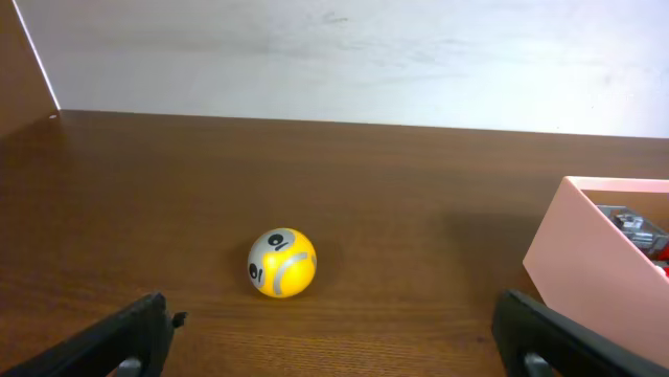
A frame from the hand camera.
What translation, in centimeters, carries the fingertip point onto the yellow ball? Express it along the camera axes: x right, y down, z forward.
(-4.1, 1.9, 17.3)

